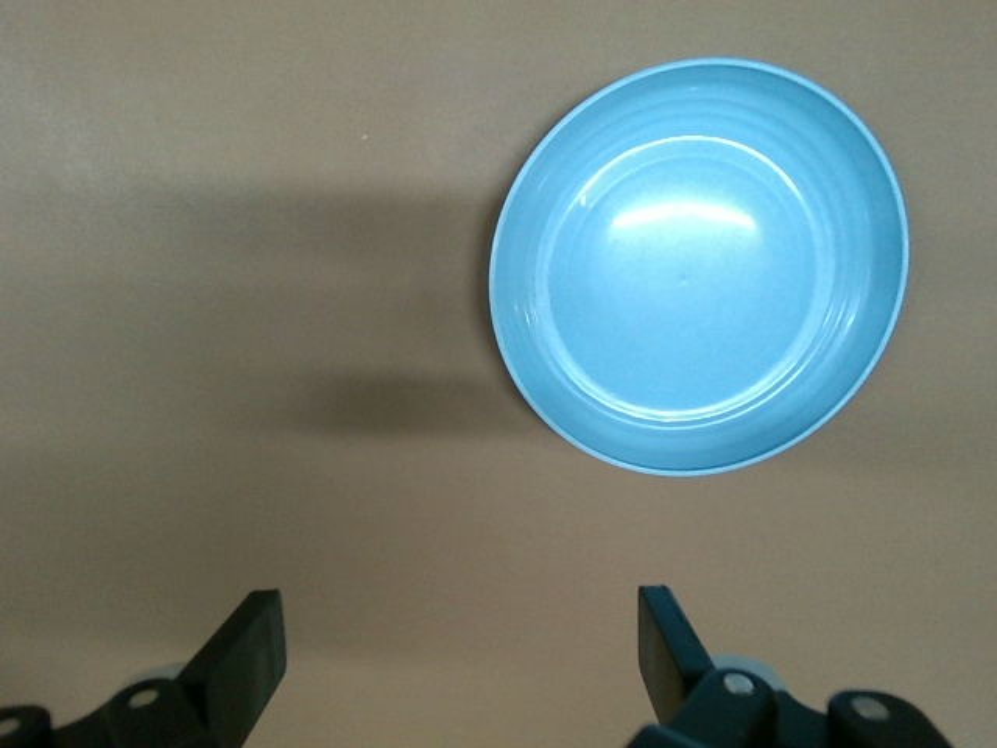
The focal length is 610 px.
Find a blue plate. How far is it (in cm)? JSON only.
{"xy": [530, 357], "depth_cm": 30.4}
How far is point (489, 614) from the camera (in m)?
0.36
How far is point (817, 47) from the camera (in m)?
0.28
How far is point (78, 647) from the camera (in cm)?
37.8
